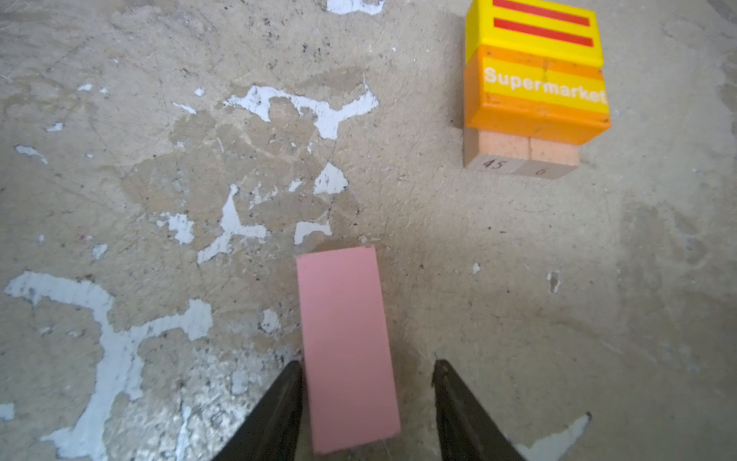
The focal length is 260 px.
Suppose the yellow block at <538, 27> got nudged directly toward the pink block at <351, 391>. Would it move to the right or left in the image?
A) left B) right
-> A
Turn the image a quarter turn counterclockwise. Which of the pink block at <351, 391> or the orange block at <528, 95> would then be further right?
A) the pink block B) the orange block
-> A
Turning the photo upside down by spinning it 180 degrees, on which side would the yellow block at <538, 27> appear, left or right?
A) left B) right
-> A
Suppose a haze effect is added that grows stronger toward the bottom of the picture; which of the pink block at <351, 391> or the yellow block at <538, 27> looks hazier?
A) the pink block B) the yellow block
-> A
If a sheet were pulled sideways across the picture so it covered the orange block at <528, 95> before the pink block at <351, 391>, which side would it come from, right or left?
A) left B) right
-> B
